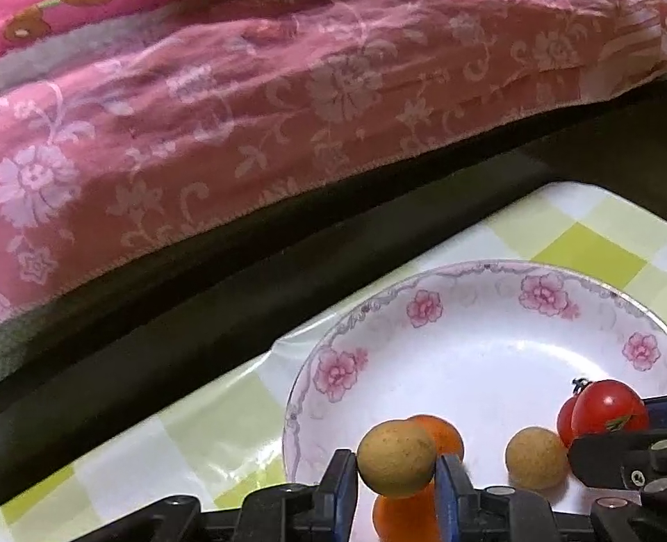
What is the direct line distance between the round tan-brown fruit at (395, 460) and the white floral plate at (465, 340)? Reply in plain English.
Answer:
approx 5.0 inches
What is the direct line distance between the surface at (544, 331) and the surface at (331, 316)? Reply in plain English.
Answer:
approx 4.4 inches
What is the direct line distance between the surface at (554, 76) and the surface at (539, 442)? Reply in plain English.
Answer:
approx 10.1 inches
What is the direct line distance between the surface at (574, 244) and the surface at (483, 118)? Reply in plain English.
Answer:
approx 3.9 inches
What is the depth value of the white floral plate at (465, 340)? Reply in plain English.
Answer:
Close to 9.8 inches.
